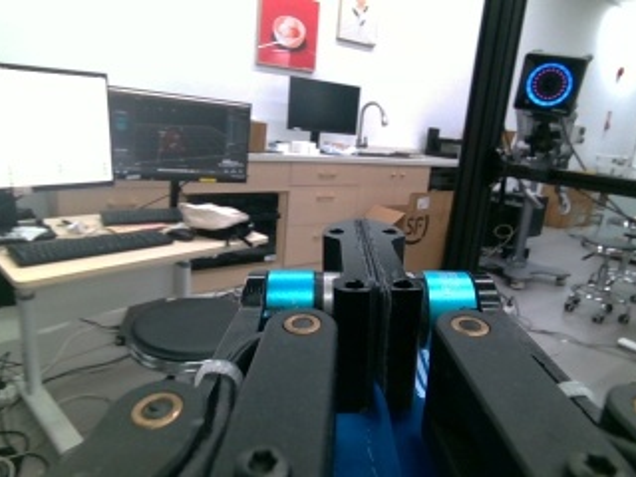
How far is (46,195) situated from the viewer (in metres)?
2.011

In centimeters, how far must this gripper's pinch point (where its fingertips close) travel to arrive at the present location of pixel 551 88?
103.9

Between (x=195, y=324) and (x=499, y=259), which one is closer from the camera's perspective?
(x=195, y=324)

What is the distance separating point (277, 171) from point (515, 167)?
5.778 ft

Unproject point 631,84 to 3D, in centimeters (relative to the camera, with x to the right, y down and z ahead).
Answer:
(350.3, -172.5, 478.4)

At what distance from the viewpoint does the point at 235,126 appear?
172.1cm

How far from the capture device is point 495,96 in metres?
1.127

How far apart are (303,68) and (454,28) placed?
62.25 inches

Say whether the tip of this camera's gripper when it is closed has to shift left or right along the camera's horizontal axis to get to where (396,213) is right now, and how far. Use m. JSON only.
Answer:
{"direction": "right", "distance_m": 0.515}

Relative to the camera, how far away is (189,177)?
1675 millimetres

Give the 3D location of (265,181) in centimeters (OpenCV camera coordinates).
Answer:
(-32.4, -35.0, 266.4)

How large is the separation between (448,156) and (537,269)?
1277 mm

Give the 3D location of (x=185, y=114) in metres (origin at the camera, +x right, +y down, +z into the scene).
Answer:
(-0.496, -0.467, 1.617)

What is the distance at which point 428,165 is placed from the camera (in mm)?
3450

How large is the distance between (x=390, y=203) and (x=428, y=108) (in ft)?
3.490

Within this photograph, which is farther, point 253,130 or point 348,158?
point 348,158

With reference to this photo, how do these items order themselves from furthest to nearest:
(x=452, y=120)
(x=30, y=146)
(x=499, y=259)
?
(x=452, y=120)
(x=499, y=259)
(x=30, y=146)

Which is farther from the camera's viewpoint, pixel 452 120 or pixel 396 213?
pixel 452 120

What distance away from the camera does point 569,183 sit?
3.346 feet

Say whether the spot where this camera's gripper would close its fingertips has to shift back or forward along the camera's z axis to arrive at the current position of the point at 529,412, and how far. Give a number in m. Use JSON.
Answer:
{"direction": "back", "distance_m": 0.060}

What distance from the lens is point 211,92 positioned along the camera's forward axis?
8.765 ft

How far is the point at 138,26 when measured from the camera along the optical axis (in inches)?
92.70

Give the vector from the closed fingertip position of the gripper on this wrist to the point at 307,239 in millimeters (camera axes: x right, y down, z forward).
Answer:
(-83, -1, 2833)

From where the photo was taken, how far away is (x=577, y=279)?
3.304 metres

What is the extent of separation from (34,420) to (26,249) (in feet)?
2.128

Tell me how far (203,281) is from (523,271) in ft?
7.902

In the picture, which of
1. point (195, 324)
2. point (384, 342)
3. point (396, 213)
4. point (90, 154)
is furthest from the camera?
point (396, 213)
